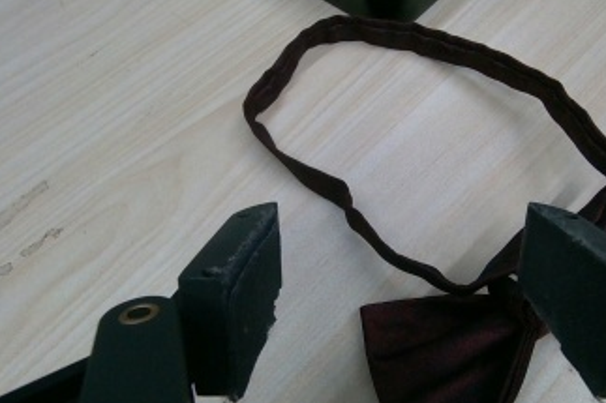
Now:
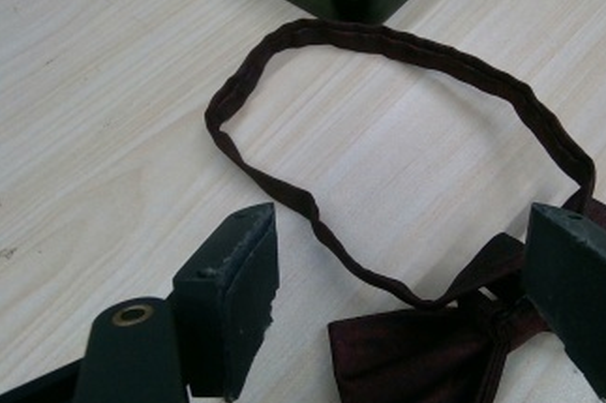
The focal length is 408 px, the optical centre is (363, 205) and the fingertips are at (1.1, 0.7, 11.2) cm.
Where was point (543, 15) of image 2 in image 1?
[573, 15]
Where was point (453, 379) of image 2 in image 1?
[482, 363]
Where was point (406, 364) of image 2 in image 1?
[437, 347]
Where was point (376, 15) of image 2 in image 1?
[408, 13]
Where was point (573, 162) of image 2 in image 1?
[603, 156]
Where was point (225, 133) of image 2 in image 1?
[260, 124]
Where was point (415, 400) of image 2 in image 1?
[445, 381]
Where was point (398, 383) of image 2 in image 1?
[429, 364]
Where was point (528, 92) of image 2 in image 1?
[558, 89]
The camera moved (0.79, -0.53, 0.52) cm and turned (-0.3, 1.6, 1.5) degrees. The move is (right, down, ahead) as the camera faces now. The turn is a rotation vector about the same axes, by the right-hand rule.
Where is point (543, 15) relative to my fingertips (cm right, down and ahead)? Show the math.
In image 1: (573, 15)
Lens distortion: small, but there's too little parallax to triangulate reliably
Depth by eye ≈ 20.0 cm
Right of the camera = (x − centre x) × depth / focal length = (543 − 363) × 20.0 / 408 = 8.8 cm
Down from the camera = (y − centre y) × depth / focal length = (15 − 205) × 20.0 / 408 = -9.3 cm
Offset = (right, down, depth) − fingertips = (8.8, -9.3, 20.0) − (1.1, 0.7, 11.2) = (7.7, -10.0, 8.8) cm
Between the fingers? no
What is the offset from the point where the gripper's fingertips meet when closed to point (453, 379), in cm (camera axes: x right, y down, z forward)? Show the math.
In image 1: (482, 363)
Lens distortion: small
With the camera's turn undone = (482, 363) rotated by (0.3, -1.6, -1.5) degrees = (474, 356)
Shift in y = 356 − 379 = -23 px
Pixels from centre = 356 − 205 = 151 px
Depth = (focal length × move down − pixels from centre × move ahead) / shift = (408 × (-0.53) − 151 × 0.52) / (-23) = (-216.24 − 78.52) / (-23) = -294.76 / (-23) = 12.8 cm
Right of the camera = (x − centre x) × depth / focal length = (453 − 363) × 12.8 / 408 = 2.8 cm
Down from the camera = (y − centre y) × depth / focal length = (379 − 205) × 12.8 / 408 = 5.5 cm
Offset = (right, down, depth) − fingertips = (2.8, 5.5, 12.8) − (1.1, 0.7, 11.2) = (1.7, 4.8, 1.6) cm
Between the fingers? no
